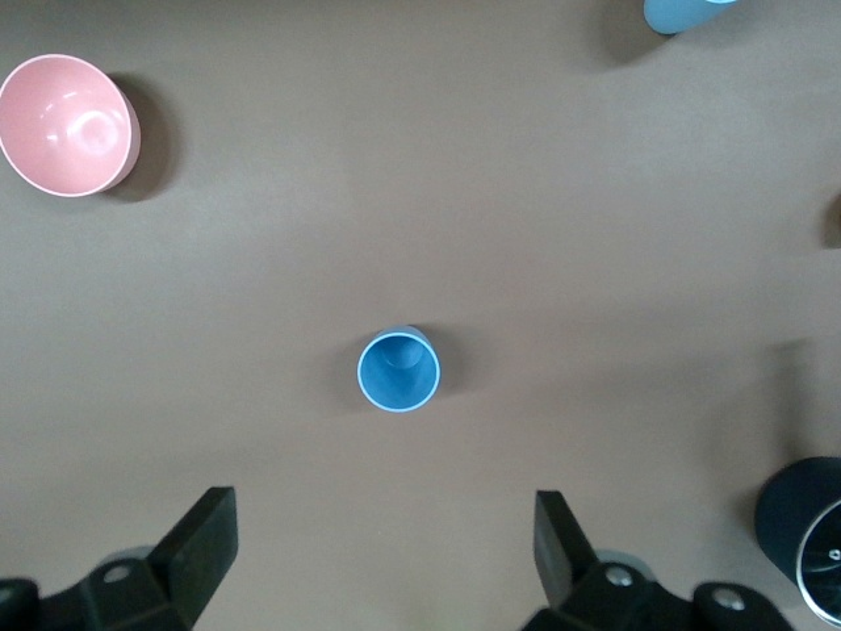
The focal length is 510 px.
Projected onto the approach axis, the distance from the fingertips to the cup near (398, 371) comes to 16 inches.
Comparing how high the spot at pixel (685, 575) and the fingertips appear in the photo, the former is lower.
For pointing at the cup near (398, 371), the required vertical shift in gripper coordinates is down.
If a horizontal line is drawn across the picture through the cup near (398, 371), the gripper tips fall below it.
